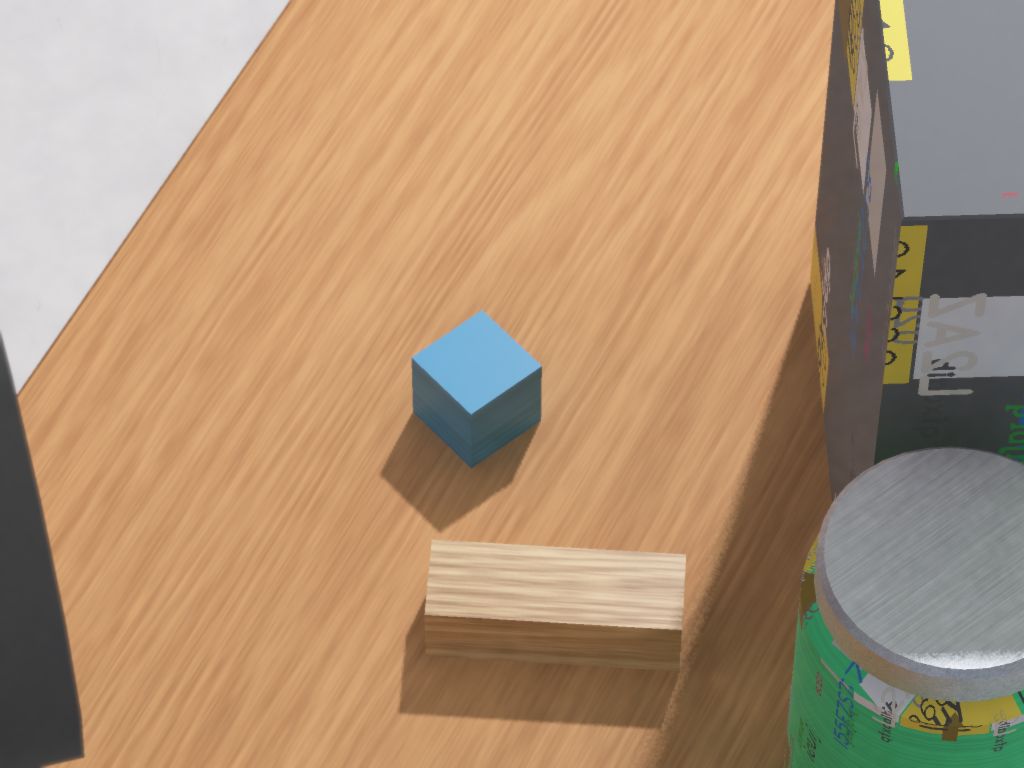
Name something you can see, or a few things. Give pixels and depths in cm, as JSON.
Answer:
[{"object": "cube", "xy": [476, 388], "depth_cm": 140.8}]

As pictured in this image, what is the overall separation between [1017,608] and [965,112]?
0.134 metres

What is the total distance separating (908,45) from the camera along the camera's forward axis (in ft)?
4.048

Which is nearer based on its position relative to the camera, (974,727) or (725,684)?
(974,727)

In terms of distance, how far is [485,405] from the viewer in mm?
1404

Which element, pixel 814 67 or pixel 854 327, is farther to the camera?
pixel 814 67

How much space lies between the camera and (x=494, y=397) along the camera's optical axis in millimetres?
1406

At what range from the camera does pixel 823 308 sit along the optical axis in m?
1.426

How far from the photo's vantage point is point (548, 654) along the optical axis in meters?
1.378

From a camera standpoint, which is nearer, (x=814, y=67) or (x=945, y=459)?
(x=945, y=459)

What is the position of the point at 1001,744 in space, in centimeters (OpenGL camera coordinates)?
(13.3, -9.8, -123.3)

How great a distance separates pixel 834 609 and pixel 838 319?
17.6 centimetres

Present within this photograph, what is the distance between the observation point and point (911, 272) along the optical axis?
3.991 ft

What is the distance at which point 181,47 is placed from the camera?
8.228 feet

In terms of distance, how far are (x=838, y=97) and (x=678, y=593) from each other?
0.515 feet

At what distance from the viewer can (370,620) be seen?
1391mm

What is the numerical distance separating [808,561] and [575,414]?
19.9 centimetres

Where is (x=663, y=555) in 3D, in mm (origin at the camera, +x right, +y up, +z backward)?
(46, -52, -1378)
